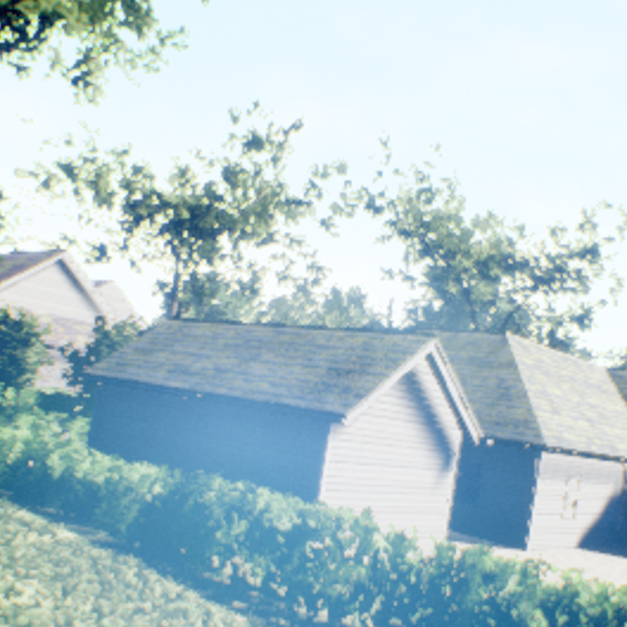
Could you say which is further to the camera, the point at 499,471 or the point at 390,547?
the point at 499,471

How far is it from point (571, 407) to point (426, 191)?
89.5ft

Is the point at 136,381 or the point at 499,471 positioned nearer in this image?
the point at 136,381

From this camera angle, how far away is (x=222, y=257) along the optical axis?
117 ft

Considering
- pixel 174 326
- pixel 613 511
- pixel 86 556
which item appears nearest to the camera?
pixel 86 556

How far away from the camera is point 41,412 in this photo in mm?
32450

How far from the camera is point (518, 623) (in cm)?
948

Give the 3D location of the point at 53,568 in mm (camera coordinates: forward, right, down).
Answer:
(11523, -3930, 3923)

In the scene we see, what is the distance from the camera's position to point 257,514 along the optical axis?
13318 millimetres

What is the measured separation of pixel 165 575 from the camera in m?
13.1

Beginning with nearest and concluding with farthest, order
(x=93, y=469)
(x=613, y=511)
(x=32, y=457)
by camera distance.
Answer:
(x=93, y=469) → (x=32, y=457) → (x=613, y=511)

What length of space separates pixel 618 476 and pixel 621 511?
4.60ft

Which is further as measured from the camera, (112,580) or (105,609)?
(112,580)

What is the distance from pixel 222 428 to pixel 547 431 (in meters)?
11.4

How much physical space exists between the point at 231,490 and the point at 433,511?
280 inches

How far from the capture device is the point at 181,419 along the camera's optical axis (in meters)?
20.9

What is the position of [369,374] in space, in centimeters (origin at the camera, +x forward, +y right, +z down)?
(1784, 135, 149)

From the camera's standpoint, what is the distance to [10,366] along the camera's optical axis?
45871 mm

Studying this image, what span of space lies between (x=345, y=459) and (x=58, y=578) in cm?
776

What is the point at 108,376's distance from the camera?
23.5m

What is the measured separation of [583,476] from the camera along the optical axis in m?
26.1

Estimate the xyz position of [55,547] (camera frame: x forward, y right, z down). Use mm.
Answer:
(12870, -4338, 4010)

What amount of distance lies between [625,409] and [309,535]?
2630 cm
